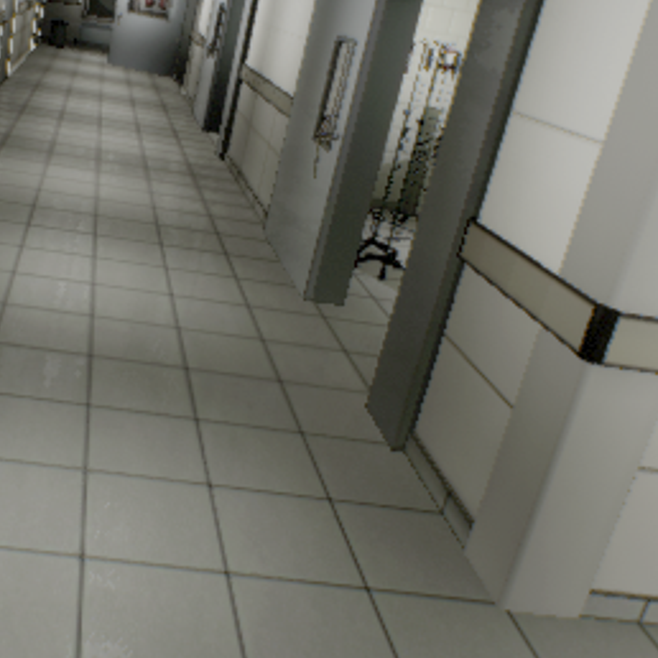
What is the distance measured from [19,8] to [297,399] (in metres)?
9.94

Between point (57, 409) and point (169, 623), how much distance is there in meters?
1.26

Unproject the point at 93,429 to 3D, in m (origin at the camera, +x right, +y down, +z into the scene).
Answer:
(-1.02, 0.43, 3.46)

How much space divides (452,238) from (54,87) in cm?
988

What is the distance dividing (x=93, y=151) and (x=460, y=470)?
6074 millimetres

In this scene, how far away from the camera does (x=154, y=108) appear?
11.9 m

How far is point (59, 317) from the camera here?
4.37 m

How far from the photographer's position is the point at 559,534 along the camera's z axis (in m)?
3.14

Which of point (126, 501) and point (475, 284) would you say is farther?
point (475, 284)

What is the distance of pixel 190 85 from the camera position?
43.8ft

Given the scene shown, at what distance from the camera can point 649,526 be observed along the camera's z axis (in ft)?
10.7

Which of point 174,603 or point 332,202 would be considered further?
point 332,202

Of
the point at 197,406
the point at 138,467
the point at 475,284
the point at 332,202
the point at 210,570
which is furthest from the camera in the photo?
the point at 332,202

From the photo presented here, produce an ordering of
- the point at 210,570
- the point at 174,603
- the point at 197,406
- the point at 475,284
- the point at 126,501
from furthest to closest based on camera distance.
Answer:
1. the point at 197,406
2. the point at 475,284
3. the point at 126,501
4. the point at 210,570
5. the point at 174,603

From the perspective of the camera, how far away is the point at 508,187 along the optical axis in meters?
3.46

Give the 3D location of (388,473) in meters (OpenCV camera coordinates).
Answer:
(0.22, 0.61, 3.86)

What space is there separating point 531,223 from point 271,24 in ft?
18.0

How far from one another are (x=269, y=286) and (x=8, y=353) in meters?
2.22

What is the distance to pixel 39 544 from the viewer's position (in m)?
2.74

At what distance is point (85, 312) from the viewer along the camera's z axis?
14.8 ft

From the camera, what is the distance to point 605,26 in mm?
2971

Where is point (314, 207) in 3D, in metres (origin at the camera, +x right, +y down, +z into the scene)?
(-0.12, -0.84, 5.59)
